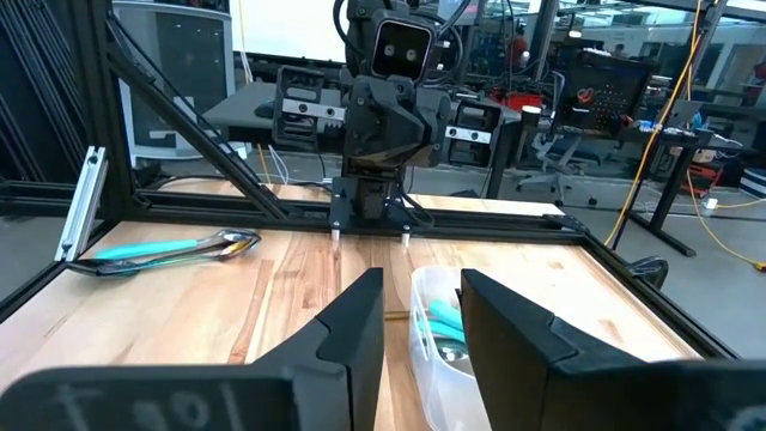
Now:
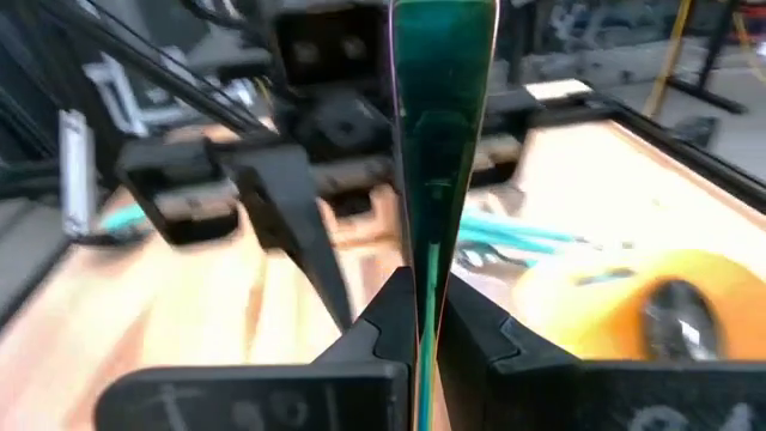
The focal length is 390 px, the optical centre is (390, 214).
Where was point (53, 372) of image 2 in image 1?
hidden
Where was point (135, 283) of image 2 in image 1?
[121, 319]
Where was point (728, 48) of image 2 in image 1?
[680, 197]
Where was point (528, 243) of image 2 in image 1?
hidden
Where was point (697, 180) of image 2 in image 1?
[647, 314]
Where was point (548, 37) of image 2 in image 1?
[528, 154]
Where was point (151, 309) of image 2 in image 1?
[133, 349]
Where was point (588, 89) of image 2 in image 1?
[561, 214]
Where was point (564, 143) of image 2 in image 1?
[537, 259]
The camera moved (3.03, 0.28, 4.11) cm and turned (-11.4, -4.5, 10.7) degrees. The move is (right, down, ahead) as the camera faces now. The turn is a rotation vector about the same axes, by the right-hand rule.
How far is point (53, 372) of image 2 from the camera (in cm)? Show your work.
In image 1: hidden, so can't triangulate
Estimated depth ≈ 30.3 cm
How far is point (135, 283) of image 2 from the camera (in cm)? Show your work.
In image 1: (121, 319)
Lens distortion: small
Without the rotation = (121, 319) rotated by (11.4, 4.5, -10.7) degrees = (189, 277)
Parallax in x = 189 - 135 = 54 px
Pixels from centre = 189 - 390 = -201 px
Depth = (focal length · move right - pixels from centre · move ahead) / parallax = (390 · 3.03 - (-201) · 4.11) / 54 = (1181.7 - (-826.11)) / 54 = 2007.81 / 54 = 37.2 cm
